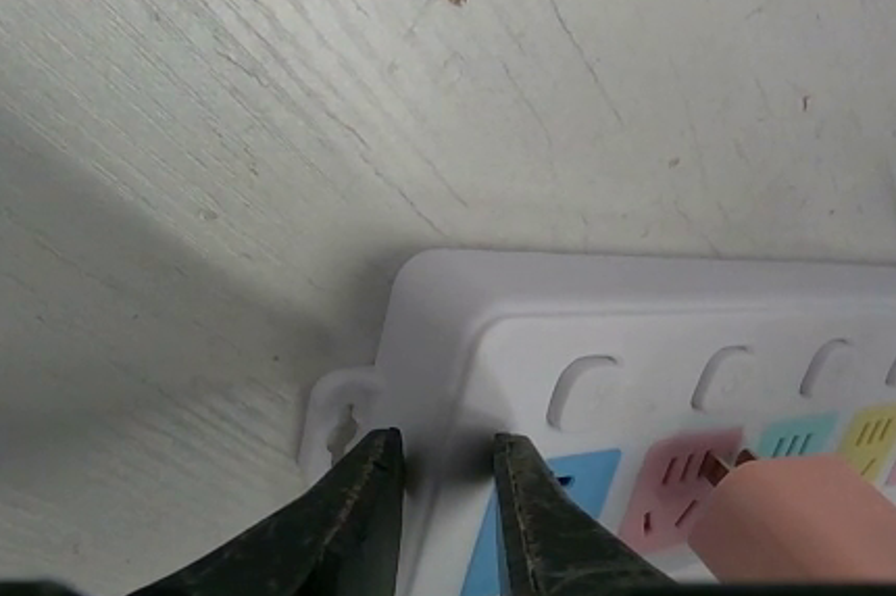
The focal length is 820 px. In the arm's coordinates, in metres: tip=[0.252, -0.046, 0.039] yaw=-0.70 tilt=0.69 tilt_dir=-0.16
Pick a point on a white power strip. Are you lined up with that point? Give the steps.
White power strip: pixel (638, 367)
Going straight down, the gripper lands at: (446, 451)
Gap right in the image ≈ 0.040 m
Gap up in the image ≈ 0.006 m
Image right, in the arm's axes = (cos(yaw), sin(yaw)) = (cos(-0.70), sin(-0.70)) = (0.765, -0.644)
Image up, in the arm's axes = (-sin(yaw), cos(yaw)) = (0.644, 0.765)
Move = gap right × image right + gap up × image up = 0.040 × (0.765, -0.644) + 0.006 × (0.644, 0.765) = (0.034, -0.021) m
Target = tip + move = (0.252, -0.046) + (0.034, -0.021) = (0.286, -0.067) m
Length of the move = √(0.034² + (-0.021)²) = 0.040 m
Lined up (within 0.02 m)? 0.040 ≥ 0.02, so no
